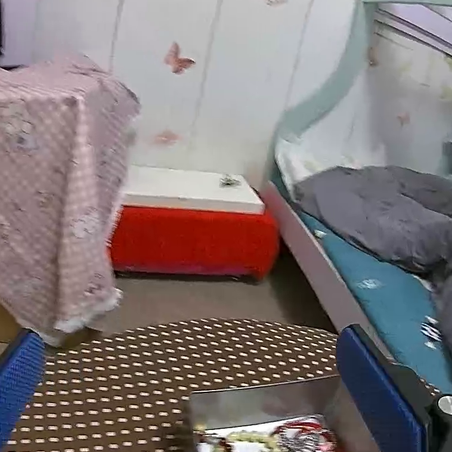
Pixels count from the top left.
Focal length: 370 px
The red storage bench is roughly 44.4 centimeters across.
